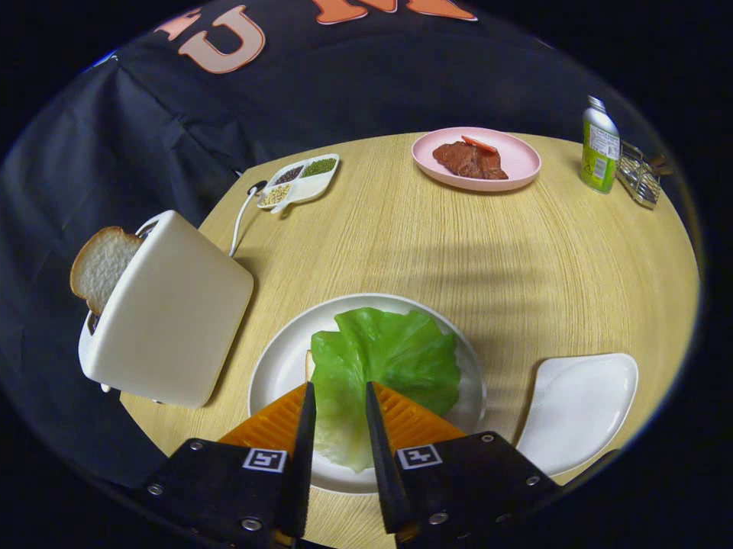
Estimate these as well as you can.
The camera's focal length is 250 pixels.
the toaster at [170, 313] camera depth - 18.7 centimeters
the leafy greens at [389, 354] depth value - 19.1 centimeters
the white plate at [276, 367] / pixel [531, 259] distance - 28.9 centimeters
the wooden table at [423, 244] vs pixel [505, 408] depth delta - 12.7 centimeters
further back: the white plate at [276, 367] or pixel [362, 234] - Pixel [362, 234]
